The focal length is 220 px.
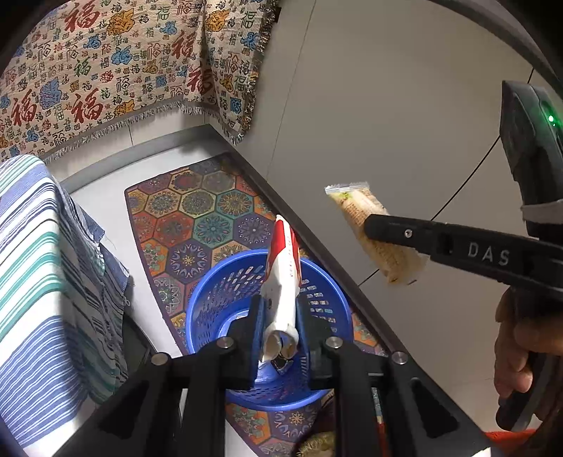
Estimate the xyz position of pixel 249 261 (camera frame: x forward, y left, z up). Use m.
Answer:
(0.369, 0.049, -0.040)

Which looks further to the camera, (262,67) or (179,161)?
(179,161)

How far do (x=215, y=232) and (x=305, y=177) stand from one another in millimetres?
320

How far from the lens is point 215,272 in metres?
0.329

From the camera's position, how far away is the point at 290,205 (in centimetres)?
60.6

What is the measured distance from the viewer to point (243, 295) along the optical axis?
442mm

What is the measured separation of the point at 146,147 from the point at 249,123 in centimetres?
47.7

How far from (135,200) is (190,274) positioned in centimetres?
36.6

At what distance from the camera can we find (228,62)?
432 mm

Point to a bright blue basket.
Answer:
[211,302]

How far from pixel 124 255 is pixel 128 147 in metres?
0.449

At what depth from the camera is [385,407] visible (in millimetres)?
47

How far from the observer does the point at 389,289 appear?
422 mm

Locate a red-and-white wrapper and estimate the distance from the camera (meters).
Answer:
[283, 278], 0.104 meters

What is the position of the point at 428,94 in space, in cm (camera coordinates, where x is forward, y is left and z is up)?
(19.8, -21.6, 20.6)

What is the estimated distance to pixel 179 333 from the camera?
1.536ft

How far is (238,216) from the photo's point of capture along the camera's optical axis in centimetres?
69.4

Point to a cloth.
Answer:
[32,267]

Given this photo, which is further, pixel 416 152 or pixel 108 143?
pixel 108 143

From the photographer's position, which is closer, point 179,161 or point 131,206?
point 131,206
